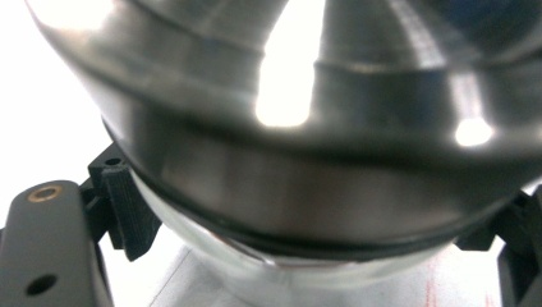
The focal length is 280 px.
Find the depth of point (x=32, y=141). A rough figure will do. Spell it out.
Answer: one hundred forty-three millimetres
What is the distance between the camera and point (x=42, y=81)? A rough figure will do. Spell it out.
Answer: one hundred sixty-eight millimetres
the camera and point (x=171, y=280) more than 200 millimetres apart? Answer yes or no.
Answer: no
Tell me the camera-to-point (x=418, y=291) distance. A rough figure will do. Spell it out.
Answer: one hundred eleven millimetres
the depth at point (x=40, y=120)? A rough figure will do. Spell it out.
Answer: one hundred fifty-one millimetres
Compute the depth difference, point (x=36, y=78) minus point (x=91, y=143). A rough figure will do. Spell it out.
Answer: twenty-four millimetres
